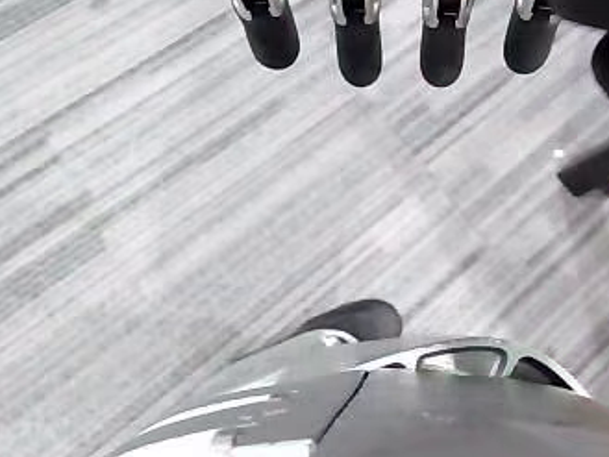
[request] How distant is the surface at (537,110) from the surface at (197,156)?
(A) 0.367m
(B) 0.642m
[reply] A
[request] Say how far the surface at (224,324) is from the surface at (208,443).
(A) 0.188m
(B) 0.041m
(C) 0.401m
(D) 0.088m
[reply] C
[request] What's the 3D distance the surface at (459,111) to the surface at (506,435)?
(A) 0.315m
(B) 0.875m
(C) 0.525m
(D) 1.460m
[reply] C
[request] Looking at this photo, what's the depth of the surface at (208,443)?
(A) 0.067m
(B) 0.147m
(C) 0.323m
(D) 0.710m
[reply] B
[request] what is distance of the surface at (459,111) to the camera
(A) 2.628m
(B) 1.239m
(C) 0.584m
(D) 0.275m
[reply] C
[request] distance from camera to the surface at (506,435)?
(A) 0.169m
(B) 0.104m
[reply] B
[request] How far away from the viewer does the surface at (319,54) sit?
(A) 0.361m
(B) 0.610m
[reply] B
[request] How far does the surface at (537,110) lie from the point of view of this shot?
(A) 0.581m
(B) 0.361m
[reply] A
